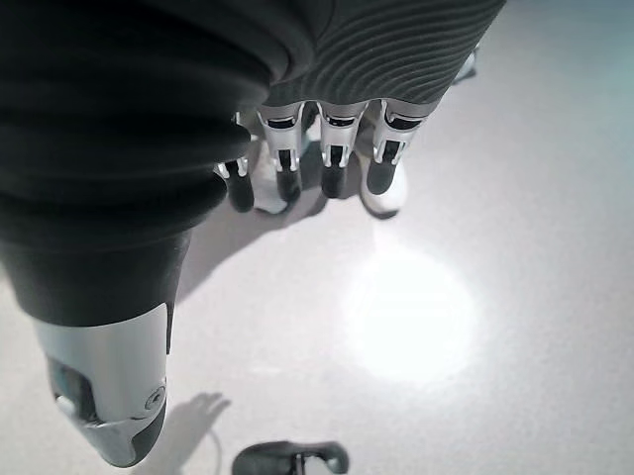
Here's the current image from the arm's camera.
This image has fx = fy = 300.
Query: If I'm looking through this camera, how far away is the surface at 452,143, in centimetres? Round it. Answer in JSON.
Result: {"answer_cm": 66}
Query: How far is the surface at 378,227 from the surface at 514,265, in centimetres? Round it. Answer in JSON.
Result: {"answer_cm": 26}
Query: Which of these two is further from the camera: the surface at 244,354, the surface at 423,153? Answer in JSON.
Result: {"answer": "surface at 423,153"}
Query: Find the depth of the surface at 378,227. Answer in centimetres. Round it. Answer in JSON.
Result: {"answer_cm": 60}
